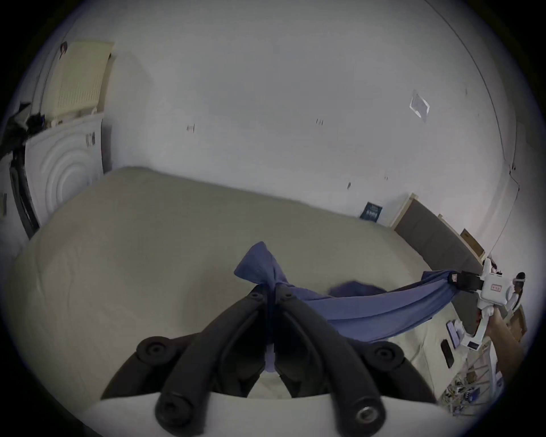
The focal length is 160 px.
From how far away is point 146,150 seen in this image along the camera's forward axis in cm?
68.9

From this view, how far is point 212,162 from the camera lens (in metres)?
0.780

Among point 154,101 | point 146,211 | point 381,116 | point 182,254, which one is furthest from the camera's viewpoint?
point 381,116

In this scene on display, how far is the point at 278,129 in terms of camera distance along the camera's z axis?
2.373ft

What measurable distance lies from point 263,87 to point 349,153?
0.575m

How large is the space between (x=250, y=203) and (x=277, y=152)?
306mm

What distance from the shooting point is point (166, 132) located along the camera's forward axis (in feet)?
2.163

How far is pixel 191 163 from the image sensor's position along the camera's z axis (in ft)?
2.522

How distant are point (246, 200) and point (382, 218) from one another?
1014 mm

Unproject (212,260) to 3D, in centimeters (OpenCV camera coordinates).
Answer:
(-16.1, 11.0, 39.9)

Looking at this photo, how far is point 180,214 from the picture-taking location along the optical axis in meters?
0.505

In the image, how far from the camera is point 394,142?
0.767 meters

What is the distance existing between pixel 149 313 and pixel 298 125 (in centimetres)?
90.4

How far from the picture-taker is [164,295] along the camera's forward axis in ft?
0.890

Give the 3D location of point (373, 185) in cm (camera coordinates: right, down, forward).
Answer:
(65.5, -22.2, 91.5)

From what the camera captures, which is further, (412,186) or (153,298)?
(412,186)

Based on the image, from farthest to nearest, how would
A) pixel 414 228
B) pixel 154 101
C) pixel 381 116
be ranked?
pixel 414 228 > pixel 381 116 > pixel 154 101

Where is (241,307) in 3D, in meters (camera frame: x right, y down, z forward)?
(-0.018, 0.050, 0.081)

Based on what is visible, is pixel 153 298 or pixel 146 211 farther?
pixel 146 211

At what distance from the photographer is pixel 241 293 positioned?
13.66 inches

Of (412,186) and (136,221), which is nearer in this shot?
(136,221)

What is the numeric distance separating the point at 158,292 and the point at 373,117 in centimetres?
118.4

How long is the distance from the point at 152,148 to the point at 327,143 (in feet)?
3.203
